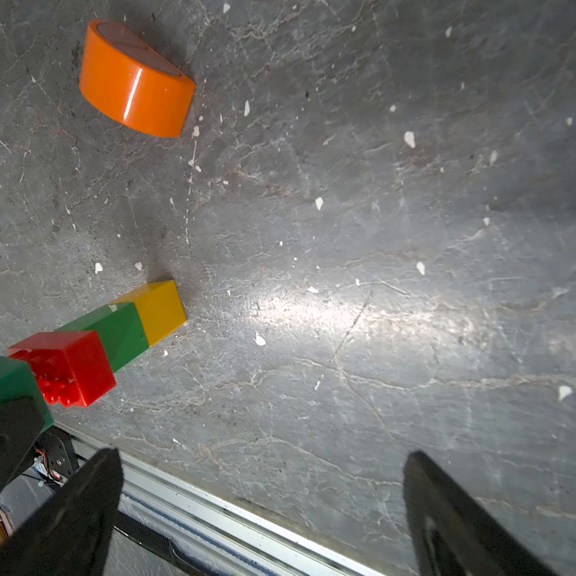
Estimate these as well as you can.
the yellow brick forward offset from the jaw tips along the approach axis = 14.3 cm
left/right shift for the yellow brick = left: 7.8 cm
